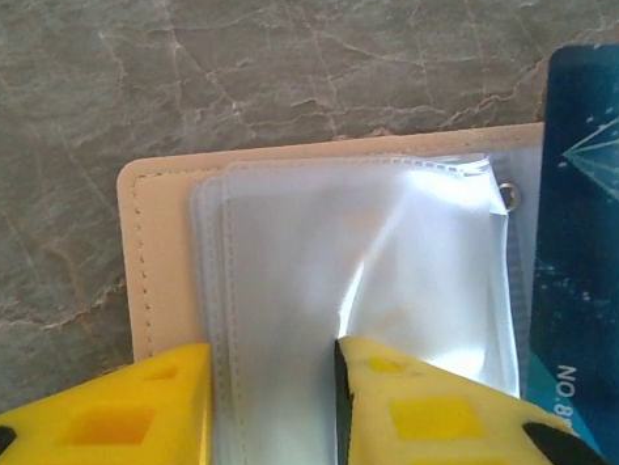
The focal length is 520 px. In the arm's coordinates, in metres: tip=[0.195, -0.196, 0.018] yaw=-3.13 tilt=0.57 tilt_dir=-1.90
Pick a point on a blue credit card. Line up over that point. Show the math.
Blue credit card: pixel (615, 287)
Where the gripper would land: (280, 368)
Error right in the image ≈ 0.051 m
Error up in the image ≈ 0.016 m
Image right, in the arm's axes = (cos(yaw), sin(yaw)) = (cos(-3.13), sin(-3.13)) = (-1.000, -0.012)
Image up, in the arm's axes = (-sin(yaw), cos(yaw)) = (0.012, -1.000)
Move = error right · image right + error up · image up = 0.051 · (-1.000, -0.012) + 0.016 · (0.012, -1.000) = (-0.051, -0.017) m
Goal = tip + move = (0.195, -0.196) + (-0.051, -0.017) = (0.144, -0.213) m
Length of the move = √((-0.051)² + (-0.017)²) = 0.054 m
Lined up before the move (within 0.02 m)? 0.054 ≥ 0.02, so no
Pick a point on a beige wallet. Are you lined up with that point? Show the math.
Beige wallet: pixel (153, 186)
Where the gripper would land: (280, 368)
Error right in the image ≈ -0.023 m
Error up in the image ≈ 0.034 m
Image right, in the arm's axes = (cos(yaw), sin(yaw)) = (cos(-3.13), sin(-3.13)) = (-1.000, -0.012)
Image up, in the arm's axes = (-sin(yaw), cos(yaw)) = (0.012, -1.000)
Move = error right · image right + error up · image up = -0.023 · (-1.000, -0.012) + 0.034 · (0.012, -1.000) = (0.023, -0.034) m
Goal = tip + move = (0.195, -0.196) + (0.023, -0.034) = (0.218, -0.230) m
Length of the move = √(0.023² + (-0.034)²) = 0.041 m
Lined up (within 0.02 m)? 0.041 ≥ 0.02, so no
